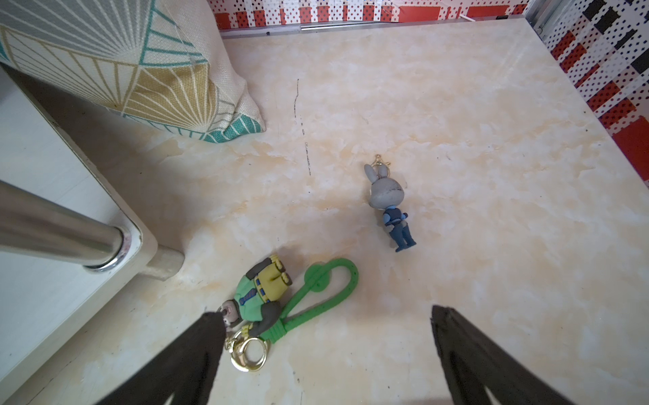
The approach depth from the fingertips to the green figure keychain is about 8 cm.
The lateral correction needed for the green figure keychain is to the left.
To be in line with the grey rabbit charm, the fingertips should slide 5 cm to the right.
